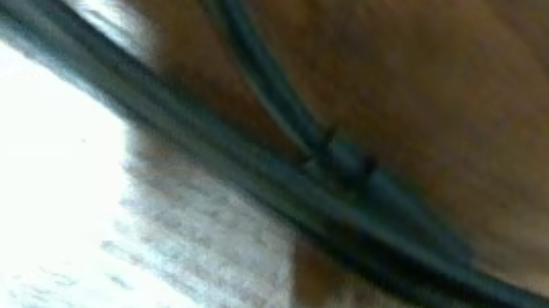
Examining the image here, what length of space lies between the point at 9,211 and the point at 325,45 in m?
0.049

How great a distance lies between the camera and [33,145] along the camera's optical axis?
0.296 ft

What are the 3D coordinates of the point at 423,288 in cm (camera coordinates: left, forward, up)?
(-2.2, 9.7, -2.0)

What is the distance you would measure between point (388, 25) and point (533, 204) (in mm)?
35

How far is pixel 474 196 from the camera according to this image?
0.093 metres

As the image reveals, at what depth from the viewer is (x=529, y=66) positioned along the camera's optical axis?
0.085m

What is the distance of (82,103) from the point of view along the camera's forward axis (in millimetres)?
88

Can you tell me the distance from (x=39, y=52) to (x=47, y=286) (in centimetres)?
3.5

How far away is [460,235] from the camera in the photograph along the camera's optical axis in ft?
0.315

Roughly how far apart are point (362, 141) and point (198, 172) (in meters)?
0.022

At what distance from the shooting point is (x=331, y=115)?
3.46 inches

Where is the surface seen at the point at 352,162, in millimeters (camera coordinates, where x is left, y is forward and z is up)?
(-11, 89, -1)

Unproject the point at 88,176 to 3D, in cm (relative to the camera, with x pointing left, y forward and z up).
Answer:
(2.5, 9.2, -0.3)

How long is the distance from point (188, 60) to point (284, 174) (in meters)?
0.020

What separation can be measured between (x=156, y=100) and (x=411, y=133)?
34mm

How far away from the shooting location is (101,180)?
0.092m

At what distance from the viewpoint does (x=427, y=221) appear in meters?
0.093

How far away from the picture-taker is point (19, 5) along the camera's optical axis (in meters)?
0.081
